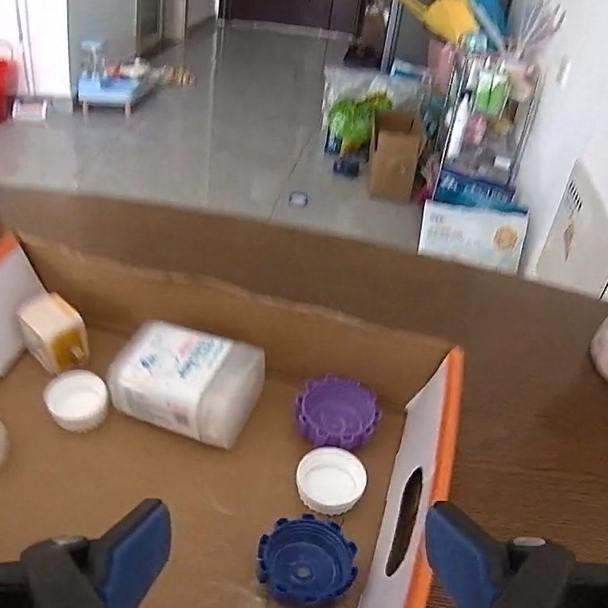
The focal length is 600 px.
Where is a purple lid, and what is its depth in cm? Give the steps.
Position in the image: (336, 411)
Edge pixels: (294, 408), (379, 417)
Apparent span = √((379 − 294)² + (417 − 408)²) = 85 px
True span ≈ 5.3 cm
Depth = focal length × true span / apparent span = 600 × 5.3 / 85 = 37.4 cm
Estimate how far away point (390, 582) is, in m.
0.278
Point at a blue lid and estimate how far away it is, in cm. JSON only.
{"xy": [304, 562], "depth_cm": 30.2}
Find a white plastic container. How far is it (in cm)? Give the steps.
Position in the image: (187, 382)
Edge pixels: (167, 430), (202, 331)
Apparent span = √((202 − 167)² + (430 − 331)²) = 105 px
True span ≈ 6.6 cm
Depth = focal length × true span / apparent span = 600 × 6.6 / 105 = 37.7 cm
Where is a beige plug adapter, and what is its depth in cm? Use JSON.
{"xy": [51, 332], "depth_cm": 36.8}
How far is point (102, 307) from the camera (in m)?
0.409
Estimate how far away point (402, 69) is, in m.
2.501
